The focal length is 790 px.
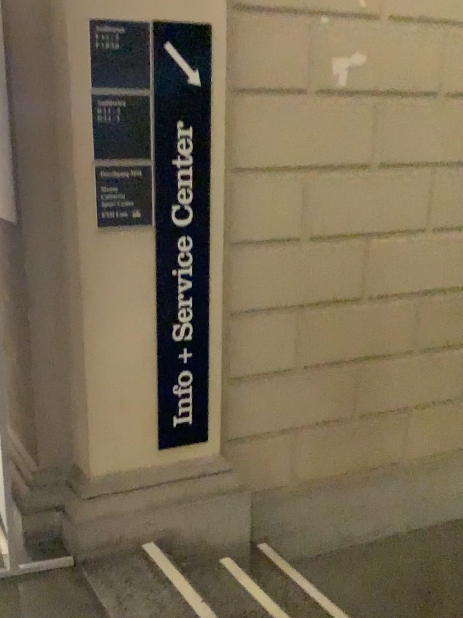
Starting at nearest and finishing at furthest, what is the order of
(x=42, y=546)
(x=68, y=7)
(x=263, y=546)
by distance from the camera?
1. (x=68, y=7)
2. (x=42, y=546)
3. (x=263, y=546)

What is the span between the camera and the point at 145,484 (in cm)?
291

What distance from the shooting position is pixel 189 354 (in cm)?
293

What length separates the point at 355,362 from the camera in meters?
3.51

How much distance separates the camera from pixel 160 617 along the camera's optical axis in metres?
2.45

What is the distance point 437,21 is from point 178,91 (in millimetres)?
1263

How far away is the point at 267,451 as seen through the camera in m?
3.38

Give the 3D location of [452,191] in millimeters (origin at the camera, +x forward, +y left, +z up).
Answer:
(3561, -968, 510)

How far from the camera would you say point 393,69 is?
3.28m

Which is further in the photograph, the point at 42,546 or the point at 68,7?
the point at 42,546

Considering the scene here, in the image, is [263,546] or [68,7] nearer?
[68,7]

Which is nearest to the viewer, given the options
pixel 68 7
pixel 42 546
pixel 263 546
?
pixel 68 7

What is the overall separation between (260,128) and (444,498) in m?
2.10

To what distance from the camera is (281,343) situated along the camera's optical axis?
3291 millimetres

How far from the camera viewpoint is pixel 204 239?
2856 mm

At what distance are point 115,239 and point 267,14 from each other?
102 cm

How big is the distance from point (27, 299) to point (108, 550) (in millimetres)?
963

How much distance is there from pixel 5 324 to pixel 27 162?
22.8 inches

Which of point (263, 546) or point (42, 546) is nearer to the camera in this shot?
point (42, 546)

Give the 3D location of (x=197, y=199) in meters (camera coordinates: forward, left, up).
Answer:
(2.81, 0.12, 0.38)

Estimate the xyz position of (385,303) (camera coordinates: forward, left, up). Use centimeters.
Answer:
(352, -68, 2)

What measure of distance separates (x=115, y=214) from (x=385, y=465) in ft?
6.14

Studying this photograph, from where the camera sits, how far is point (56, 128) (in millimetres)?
2670
